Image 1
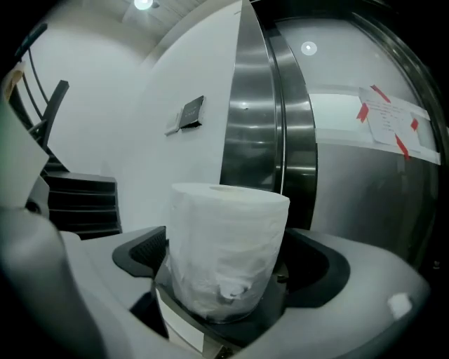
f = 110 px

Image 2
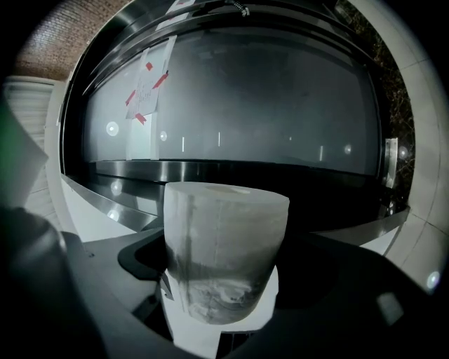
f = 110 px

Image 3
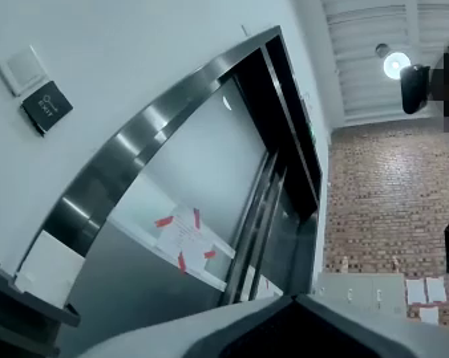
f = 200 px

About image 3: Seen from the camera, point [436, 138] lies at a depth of 260.7cm.
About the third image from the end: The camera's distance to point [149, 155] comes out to 44.2cm.
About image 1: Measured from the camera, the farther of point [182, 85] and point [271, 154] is point [182, 85].
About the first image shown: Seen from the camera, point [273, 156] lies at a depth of 11.8cm.
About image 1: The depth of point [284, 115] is 30.6cm.
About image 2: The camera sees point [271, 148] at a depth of 34.2cm.
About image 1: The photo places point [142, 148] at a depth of 51.5cm.
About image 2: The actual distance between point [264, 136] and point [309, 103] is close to 22.7cm.
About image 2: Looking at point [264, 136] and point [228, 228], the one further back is point [264, 136].
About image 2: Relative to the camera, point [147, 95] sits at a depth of 36.5cm.
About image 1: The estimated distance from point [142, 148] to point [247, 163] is 65.8cm.
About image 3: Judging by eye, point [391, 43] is 297.5cm from the camera.
